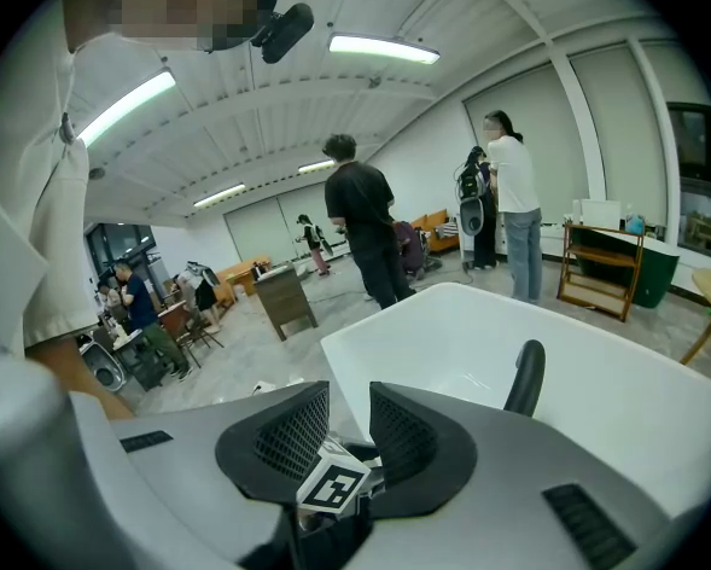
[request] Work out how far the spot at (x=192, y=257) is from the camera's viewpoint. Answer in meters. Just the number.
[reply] 4.09
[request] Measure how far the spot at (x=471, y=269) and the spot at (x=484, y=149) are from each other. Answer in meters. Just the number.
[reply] 1.94
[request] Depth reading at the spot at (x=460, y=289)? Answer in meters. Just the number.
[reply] 0.85
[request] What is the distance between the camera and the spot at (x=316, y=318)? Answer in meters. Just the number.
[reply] 2.26
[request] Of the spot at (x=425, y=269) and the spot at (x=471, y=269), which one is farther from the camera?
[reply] spot at (x=425, y=269)
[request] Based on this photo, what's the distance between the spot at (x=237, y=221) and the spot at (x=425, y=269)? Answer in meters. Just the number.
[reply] 4.72
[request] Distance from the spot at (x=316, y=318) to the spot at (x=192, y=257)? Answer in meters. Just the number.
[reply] 4.64
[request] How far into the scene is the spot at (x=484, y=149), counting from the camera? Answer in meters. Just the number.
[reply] 2.11
